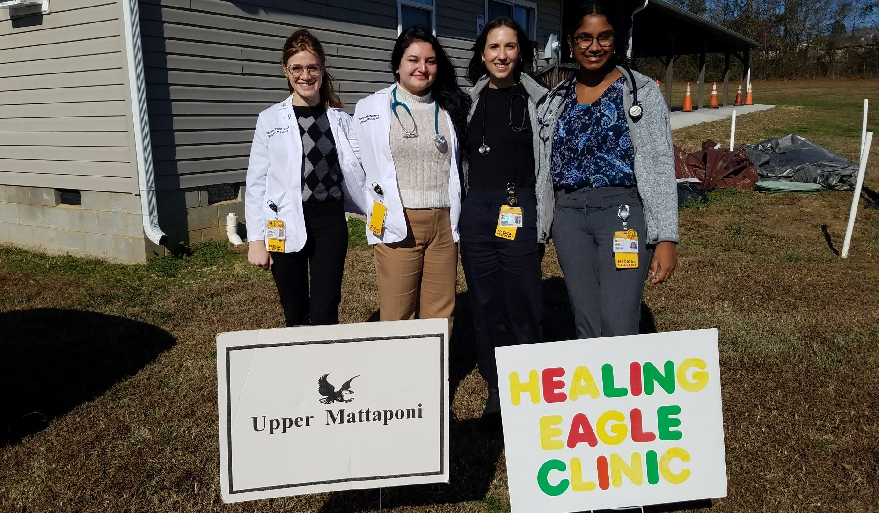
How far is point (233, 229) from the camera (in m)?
7.113
